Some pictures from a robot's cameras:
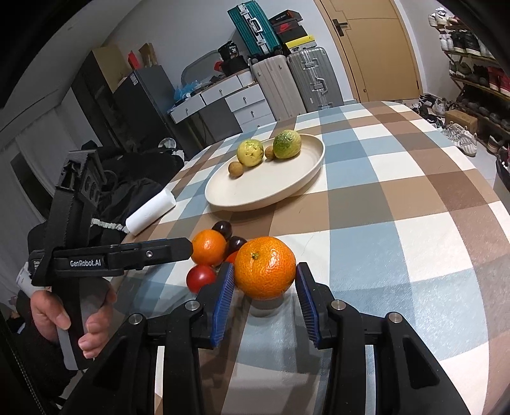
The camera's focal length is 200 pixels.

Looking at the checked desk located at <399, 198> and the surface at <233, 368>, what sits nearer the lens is the surface at <233, 368>.
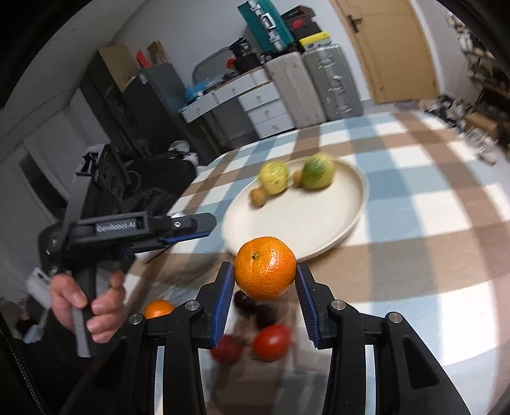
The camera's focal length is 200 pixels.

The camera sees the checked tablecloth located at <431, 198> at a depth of 171 mm.
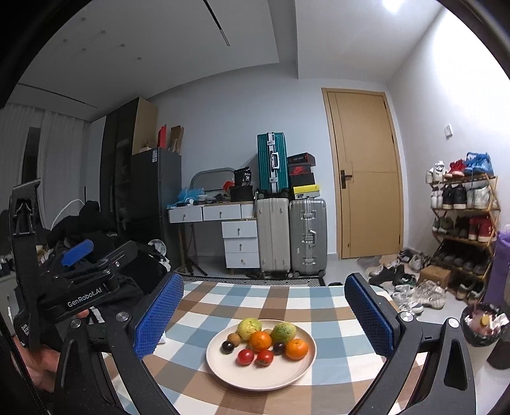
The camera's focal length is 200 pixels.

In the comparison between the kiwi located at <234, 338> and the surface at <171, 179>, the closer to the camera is the kiwi located at <234, 338>.
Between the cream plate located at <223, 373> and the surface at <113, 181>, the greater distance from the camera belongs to the surface at <113, 181>.
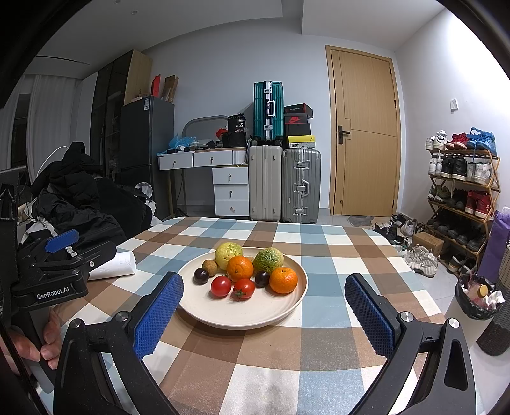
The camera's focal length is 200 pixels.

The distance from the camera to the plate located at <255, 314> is 231 mm.
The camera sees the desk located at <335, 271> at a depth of 328 mm.
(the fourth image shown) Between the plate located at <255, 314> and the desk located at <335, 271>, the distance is 172 mm.
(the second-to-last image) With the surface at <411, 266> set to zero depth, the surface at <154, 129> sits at 954 mm.
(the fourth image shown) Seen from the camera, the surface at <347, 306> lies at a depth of 239 mm.
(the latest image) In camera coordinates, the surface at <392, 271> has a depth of 309 mm.
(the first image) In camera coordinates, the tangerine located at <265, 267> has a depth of 108 mm.
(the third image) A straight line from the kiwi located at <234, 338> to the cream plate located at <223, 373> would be 86 mm long.
